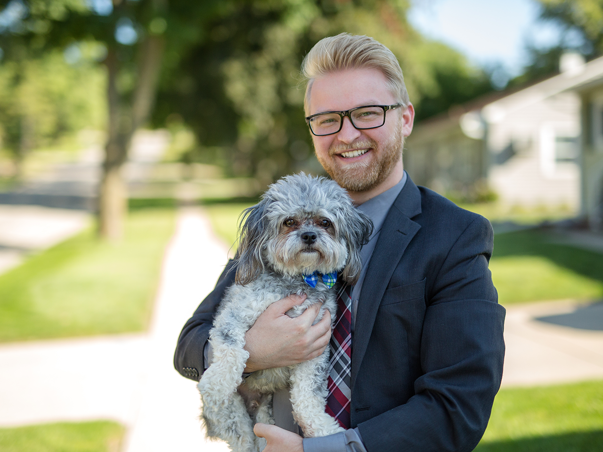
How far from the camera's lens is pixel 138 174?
59.7 metres

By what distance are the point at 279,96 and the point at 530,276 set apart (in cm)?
1579

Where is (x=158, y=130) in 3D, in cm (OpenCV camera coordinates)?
(-899, -601, 2964)

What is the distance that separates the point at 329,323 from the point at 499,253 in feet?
32.2

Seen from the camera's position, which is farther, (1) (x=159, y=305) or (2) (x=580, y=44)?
(2) (x=580, y=44)

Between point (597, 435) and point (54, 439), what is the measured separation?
4.54 metres

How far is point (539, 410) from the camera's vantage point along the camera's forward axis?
14.6 ft

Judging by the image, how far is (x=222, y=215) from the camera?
19871 millimetres

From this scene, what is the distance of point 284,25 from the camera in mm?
19316

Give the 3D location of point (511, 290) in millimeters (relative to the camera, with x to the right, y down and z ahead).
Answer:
(3557, 1091, 8193)

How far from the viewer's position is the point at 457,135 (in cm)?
2384

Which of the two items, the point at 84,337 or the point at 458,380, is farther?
the point at 84,337

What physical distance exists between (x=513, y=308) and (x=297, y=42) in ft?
56.2

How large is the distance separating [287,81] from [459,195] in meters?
9.39

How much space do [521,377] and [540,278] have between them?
4035 mm

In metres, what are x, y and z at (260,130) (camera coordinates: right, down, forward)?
(-2.12, -4.94, 24.64)

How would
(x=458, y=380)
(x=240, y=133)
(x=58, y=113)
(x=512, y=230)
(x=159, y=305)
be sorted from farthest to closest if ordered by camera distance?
(x=58, y=113) > (x=240, y=133) > (x=512, y=230) > (x=159, y=305) > (x=458, y=380)

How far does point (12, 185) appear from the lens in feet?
153

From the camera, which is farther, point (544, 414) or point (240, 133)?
point (240, 133)

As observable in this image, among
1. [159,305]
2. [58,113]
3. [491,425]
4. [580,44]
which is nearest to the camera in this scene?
[491,425]

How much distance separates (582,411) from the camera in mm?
4395

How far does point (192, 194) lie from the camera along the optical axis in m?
33.3

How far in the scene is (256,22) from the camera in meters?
21.1
